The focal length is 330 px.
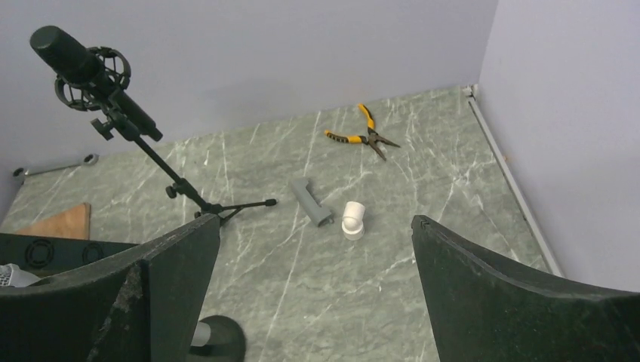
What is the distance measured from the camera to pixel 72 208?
2.401ft

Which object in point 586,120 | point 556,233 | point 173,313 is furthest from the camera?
point 556,233

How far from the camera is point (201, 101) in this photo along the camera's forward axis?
72.7 centimetres

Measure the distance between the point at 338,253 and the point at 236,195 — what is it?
255mm

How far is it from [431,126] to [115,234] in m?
0.705

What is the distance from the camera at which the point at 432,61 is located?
68.6cm

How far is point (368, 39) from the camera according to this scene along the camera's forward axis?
633 millimetres

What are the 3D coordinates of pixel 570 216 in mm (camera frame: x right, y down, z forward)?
(367, 55, 485)

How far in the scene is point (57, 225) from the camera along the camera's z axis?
0.712 metres

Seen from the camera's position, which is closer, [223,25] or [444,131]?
[223,25]

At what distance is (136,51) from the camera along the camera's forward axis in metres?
0.618

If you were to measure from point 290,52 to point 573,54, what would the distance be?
459 mm

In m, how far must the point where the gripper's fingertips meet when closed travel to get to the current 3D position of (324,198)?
0.493

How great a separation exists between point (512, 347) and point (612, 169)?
1.472 ft

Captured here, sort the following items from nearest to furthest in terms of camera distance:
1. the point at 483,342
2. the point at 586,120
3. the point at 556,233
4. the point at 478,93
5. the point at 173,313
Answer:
the point at 483,342, the point at 173,313, the point at 586,120, the point at 556,233, the point at 478,93

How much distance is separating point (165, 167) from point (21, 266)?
20.2 cm

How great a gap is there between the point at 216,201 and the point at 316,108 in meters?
0.309

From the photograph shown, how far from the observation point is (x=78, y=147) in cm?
81.0

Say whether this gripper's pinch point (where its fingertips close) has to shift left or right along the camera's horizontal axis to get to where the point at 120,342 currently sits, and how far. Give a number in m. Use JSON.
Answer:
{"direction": "left", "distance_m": 0.044}

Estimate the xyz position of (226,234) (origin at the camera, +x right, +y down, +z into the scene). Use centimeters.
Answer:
(-19.3, 10.8, 63.7)

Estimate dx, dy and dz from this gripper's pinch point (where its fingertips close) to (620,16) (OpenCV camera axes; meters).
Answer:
(0.319, -0.192, 0.197)

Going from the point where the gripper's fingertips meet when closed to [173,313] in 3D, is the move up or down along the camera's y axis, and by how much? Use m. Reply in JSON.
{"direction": "down", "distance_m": 0.025}

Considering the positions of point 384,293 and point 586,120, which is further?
point 384,293

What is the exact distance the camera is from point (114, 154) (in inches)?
32.41

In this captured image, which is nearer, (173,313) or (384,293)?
(173,313)

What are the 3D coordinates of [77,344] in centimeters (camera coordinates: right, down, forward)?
(-5.1, 3.3, 6.6)

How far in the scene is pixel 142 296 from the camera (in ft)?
0.290
